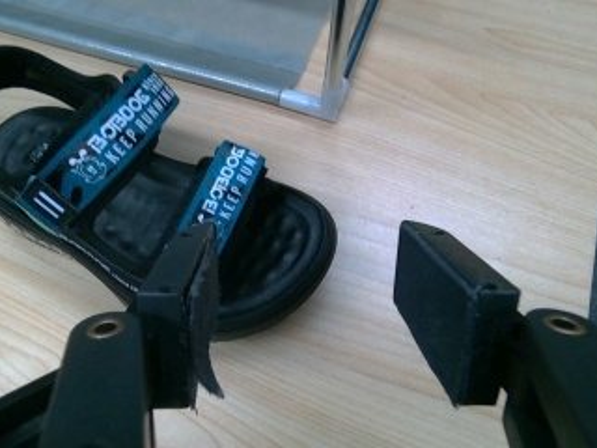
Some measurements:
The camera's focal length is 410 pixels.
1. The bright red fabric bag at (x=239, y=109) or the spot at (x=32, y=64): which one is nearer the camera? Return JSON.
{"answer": null}
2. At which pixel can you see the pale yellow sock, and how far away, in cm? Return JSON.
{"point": null, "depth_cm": null}
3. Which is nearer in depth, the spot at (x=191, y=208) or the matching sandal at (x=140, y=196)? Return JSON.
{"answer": "spot at (x=191, y=208)"}
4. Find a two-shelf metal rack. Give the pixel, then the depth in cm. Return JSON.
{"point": [187, 38], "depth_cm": 26.9}
